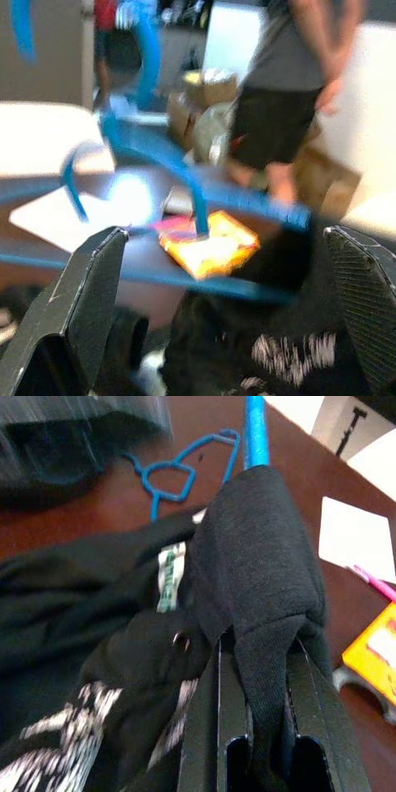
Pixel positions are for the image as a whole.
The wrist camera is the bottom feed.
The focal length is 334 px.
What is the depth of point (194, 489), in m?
0.382
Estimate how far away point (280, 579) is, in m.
0.079
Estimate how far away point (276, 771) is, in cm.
7.4
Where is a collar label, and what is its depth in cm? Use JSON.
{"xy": [167, 576], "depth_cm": 26.1}
